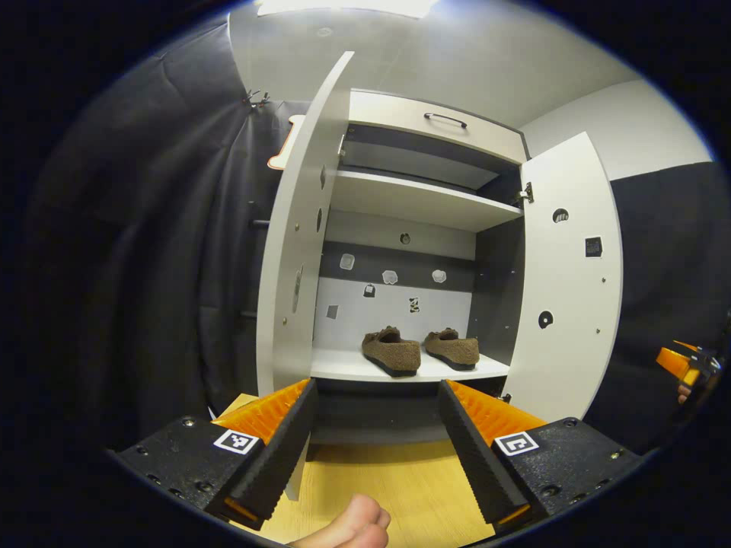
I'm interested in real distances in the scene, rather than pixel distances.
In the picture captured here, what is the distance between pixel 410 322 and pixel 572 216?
549 mm

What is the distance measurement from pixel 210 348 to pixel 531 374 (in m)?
0.895

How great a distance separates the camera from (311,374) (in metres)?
0.405

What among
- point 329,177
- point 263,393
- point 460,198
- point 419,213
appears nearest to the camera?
point 263,393

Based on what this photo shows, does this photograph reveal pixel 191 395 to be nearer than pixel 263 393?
No

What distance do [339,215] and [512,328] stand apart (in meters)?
0.577

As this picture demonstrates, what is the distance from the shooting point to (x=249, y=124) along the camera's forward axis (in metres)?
0.720

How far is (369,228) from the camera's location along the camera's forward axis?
70.0cm

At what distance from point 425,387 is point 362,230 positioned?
58.4 centimetres

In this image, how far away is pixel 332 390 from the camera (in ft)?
2.096

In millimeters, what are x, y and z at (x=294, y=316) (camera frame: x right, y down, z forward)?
(-75, 50, 244)

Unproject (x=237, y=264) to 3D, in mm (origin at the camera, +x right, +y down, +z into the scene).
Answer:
(-431, -37, 737)

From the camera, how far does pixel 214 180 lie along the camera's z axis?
0.641m

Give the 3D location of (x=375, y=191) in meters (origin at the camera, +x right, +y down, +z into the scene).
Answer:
(0.020, -0.217, 0.534)

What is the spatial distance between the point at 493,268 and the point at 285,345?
1.979 feet

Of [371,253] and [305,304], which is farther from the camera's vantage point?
[371,253]

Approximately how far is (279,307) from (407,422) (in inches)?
20.24

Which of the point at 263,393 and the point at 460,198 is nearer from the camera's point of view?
the point at 263,393

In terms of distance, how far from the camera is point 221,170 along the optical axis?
2.206 feet

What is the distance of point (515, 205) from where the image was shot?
51.4 cm

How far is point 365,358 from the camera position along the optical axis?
53.1 cm

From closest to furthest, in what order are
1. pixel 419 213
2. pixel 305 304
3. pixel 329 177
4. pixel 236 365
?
pixel 305 304 → pixel 329 177 → pixel 419 213 → pixel 236 365

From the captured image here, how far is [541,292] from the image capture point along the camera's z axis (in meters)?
0.399
